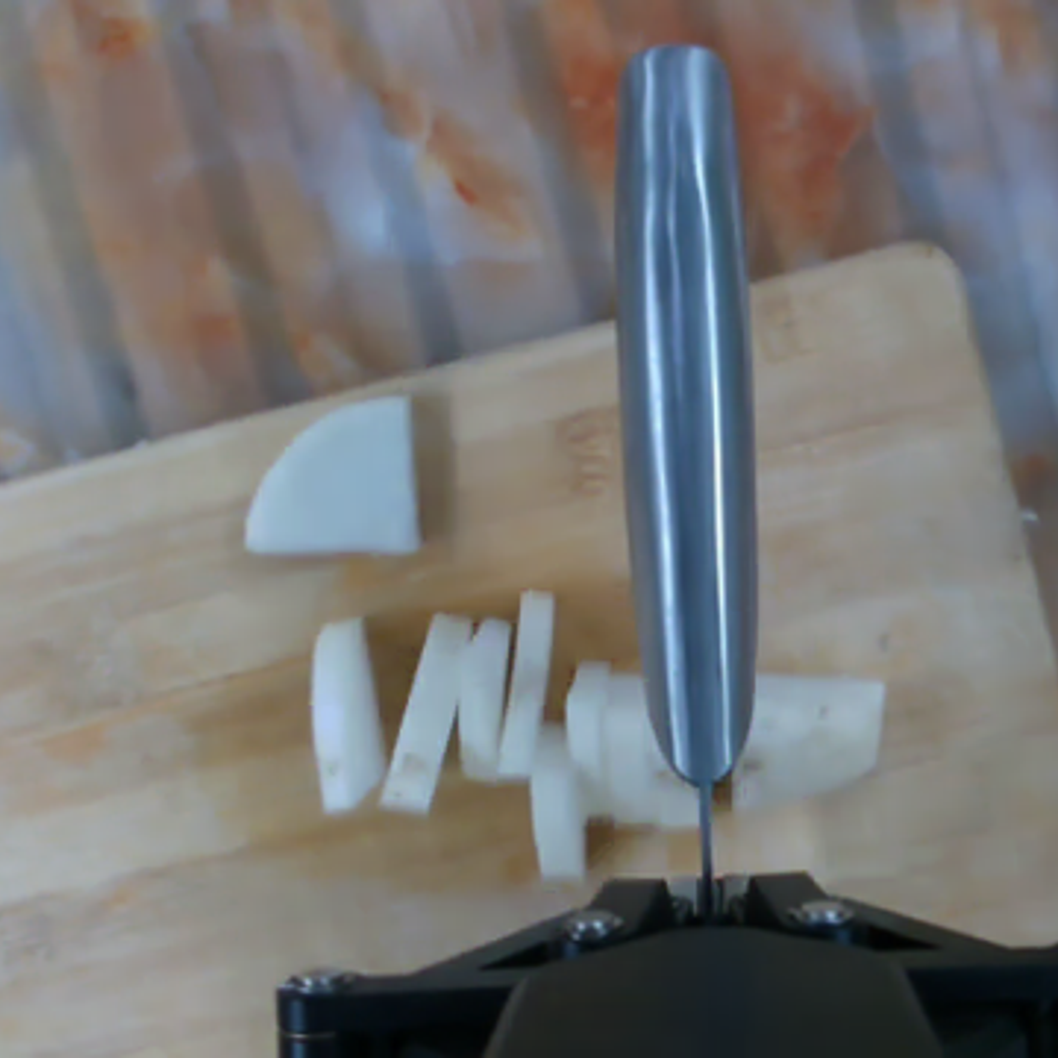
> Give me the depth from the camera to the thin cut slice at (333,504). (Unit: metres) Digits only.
0.304
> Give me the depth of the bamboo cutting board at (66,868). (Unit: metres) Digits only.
0.323
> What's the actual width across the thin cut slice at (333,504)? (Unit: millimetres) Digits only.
33
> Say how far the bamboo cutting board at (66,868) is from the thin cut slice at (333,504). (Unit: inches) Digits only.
4.5
